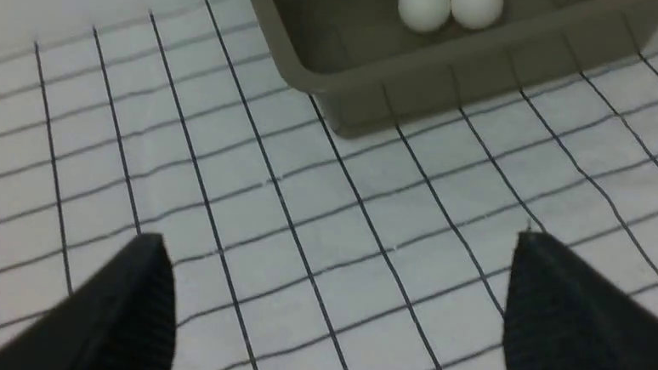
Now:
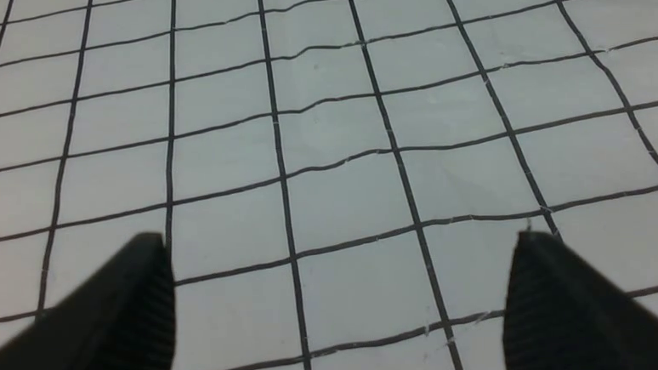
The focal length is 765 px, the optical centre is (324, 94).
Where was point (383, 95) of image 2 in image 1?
[240, 304]
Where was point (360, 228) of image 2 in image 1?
out of view
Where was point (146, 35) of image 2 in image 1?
[44, 255]
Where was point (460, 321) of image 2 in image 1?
out of view
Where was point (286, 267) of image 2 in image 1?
out of view
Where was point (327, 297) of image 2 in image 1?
out of view
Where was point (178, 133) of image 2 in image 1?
hidden
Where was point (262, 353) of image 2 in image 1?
out of view
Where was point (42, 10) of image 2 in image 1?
out of view
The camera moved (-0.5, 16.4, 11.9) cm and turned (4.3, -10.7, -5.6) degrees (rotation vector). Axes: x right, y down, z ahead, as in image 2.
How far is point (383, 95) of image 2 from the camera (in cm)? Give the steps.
Match in image 1: (240, 304)
Lens distortion: small
Without the rotation = (240, 304) rotated by (-4.3, 10.7, 5.6) degrees = (360, 363)
Shift in y = 363 - 95 = 268 px
Pixels from centre = 363 - 94 = 269 px
Depth = (focal length * move down - pixels from centre * move ahead) / shift = (765 * 16.4 - 269 * 11.9) / 268 = (12546 - 3201.1) / 268 = 9344.9 / 268 = 34.9 cm
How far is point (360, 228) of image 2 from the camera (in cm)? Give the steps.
Match in image 1: out of view, so can't triangulate
Depth by eye: about 29.4 cm
